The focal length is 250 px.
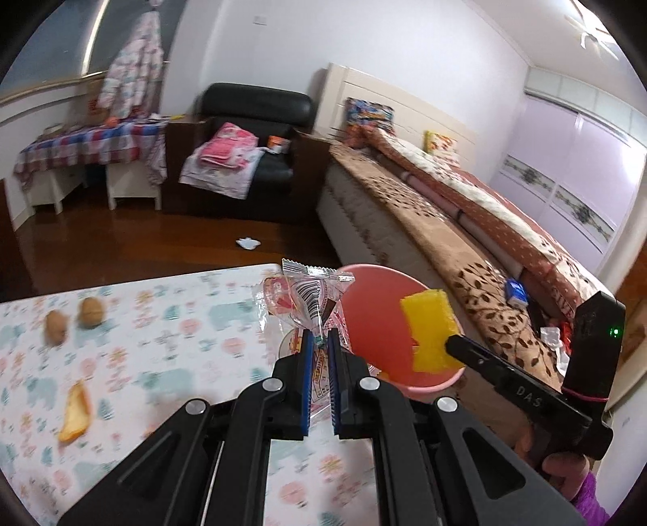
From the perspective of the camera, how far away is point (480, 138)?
2023 mm

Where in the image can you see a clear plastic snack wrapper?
(301, 297)

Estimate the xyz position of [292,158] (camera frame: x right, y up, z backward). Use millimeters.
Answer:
(-159, 639, -1260)

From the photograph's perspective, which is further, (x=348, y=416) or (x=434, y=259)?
(x=434, y=259)

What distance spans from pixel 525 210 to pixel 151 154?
11.342 feet

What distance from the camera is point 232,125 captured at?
49.56 inches

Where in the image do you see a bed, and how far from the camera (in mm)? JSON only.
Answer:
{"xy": [465, 231], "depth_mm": 765}

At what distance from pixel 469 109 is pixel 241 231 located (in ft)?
8.089

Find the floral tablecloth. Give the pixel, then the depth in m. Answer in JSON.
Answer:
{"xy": [162, 336], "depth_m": 0.232}

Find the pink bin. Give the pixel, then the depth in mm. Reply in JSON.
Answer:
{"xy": [374, 320], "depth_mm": 433}

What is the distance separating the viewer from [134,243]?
995 mm

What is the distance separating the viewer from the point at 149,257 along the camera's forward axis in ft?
3.160

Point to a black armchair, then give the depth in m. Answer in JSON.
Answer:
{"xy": [251, 134], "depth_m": 1.318}

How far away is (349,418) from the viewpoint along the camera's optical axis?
6.7 cm

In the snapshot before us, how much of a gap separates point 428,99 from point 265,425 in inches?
97.92

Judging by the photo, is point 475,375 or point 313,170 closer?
point 475,375

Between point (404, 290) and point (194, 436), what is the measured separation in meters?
0.392

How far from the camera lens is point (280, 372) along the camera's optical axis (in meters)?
0.090

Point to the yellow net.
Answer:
[431,334]

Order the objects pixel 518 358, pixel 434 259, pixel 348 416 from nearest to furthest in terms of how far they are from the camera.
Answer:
pixel 348 416 < pixel 518 358 < pixel 434 259

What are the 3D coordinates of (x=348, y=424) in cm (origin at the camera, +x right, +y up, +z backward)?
(0.8, -4.5, -6.5)

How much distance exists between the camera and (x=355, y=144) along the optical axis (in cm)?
150.1

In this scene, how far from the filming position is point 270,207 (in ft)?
4.451
